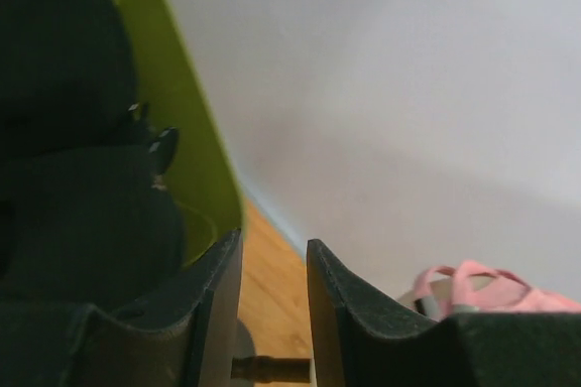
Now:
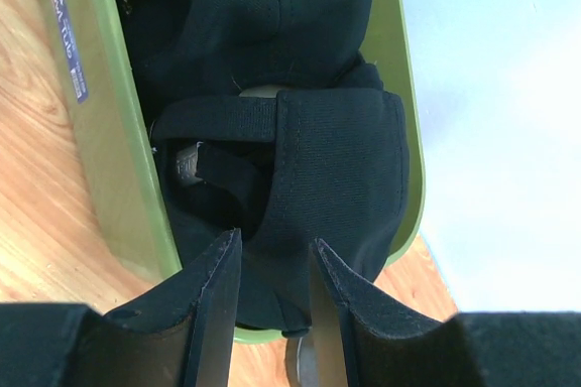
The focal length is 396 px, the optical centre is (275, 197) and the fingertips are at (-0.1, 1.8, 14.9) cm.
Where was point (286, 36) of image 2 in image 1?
[37, 116]
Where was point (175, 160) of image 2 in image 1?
out of view
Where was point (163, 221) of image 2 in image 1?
out of view
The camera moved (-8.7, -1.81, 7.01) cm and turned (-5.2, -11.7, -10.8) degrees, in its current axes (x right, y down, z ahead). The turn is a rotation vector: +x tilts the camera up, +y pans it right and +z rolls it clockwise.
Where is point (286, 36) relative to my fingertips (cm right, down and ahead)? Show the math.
Same point in image 1: (37, 116)
Lens distortion: small
Without the rotation = (37, 116) rotated by (5.2, 11.7, 10.8) degrees = (152, 53)
Parallax in x = 152 - 286 = -134 px
Pixels from centre = 152 - 275 = -123 px
Depth = (focal length * move right - pixels from centre * move ahead) / parallax = (396 * (-8.7) - (-123) * 7.01) / (-134) = (-3445.2 - (-862.23)) / (-134) = -2582.97 / (-134) = 19.3 cm
Right of the camera = (x - centre x) * depth / focal length = (286 - 275) * 19.3 / 396 = 0.5 cm
Down from the camera = (y - centre y) * depth / focal length = (36 - 197) * 19.3 / 396 = -7.8 cm
Offset = (right, down, depth) - fingertips = (0.5, -7.8, 19.3) - (-0.1, 1.8, 14.9) = (0.6, -9.6, 4.4) cm
Would closing now pinch that exact spot? no
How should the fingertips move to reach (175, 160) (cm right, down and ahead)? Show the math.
Same point in image 1: out of view, so can't triangulate
Depth: about 19.7 cm
Right of the camera = (x - centre x) * depth / focal length = (175 - 275) * 19.7 / 396 = -5.0 cm
Down from the camera = (y - centre y) * depth / focal length = (160 - 197) * 19.7 / 396 = -1.8 cm
Offset = (right, down, depth) - fingertips = (-5.0, -1.8, 19.7) - (-0.1, 1.8, 14.9) = (-4.9, -3.6, 4.8) cm
Would closing now pinch that exact spot? no
